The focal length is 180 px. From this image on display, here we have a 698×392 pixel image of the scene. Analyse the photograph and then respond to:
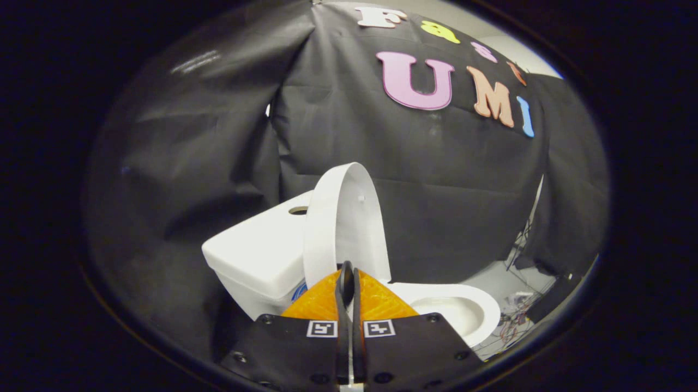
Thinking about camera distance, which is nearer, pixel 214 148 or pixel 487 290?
pixel 214 148

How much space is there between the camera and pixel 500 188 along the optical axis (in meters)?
0.611

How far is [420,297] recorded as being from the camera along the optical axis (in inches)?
15.84

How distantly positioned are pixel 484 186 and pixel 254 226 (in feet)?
2.631

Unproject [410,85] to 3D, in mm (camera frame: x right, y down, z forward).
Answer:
(206, -482, 480)

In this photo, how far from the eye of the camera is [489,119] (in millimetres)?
501

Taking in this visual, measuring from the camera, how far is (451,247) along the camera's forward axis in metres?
0.708

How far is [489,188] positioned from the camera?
610mm

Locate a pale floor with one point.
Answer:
(495,283)

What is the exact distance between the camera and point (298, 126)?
0.509 meters

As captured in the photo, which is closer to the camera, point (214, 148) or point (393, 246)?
point (214, 148)

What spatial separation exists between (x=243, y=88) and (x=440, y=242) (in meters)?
0.913

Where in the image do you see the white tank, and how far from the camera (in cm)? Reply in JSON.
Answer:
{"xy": [262, 250], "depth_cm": 15.7}

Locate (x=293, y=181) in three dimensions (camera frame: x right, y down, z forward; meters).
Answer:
(-0.193, -0.081, 0.554)

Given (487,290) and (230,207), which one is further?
(487,290)

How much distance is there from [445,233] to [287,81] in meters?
0.908

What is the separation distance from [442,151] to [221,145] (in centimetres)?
65.7

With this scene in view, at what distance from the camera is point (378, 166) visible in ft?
1.939

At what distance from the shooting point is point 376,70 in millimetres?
465
